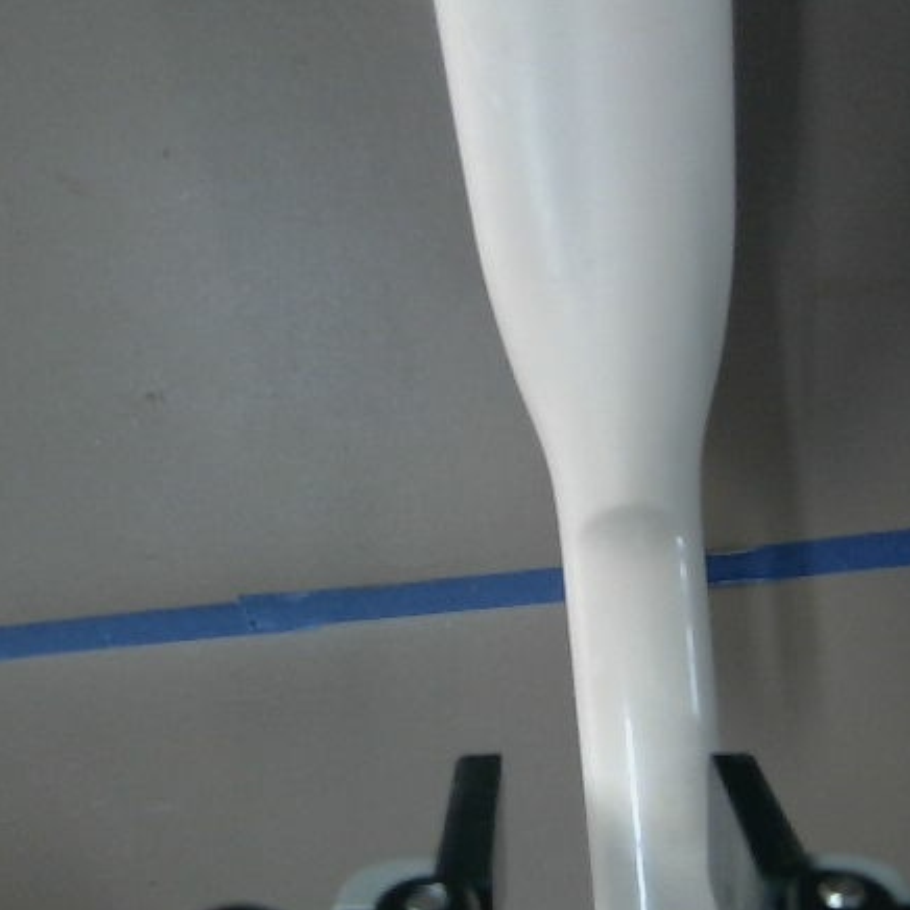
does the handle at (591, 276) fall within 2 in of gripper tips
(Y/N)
N
